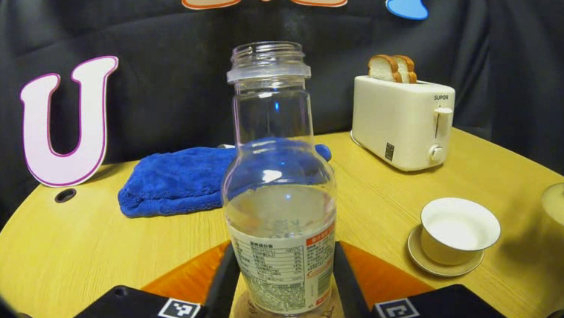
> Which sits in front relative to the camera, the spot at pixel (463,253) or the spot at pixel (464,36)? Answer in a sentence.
Looking at the spot at pixel (463,253) and the spot at pixel (464,36), the camera sits closer to the spot at pixel (463,253).
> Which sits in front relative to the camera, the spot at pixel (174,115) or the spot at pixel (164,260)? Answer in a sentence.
Looking at the spot at pixel (174,115) and the spot at pixel (164,260), the camera sits closer to the spot at pixel (164,260).
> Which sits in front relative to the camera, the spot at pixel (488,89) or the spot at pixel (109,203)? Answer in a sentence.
Looking at the spot at pixel (488,89) and the spot at pixel (109,203), the camera sits closer to the spot at pixel (109,203).
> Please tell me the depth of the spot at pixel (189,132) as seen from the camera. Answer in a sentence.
The image puts the spot at pixel (189,132) at a depth of 0.462 meters.
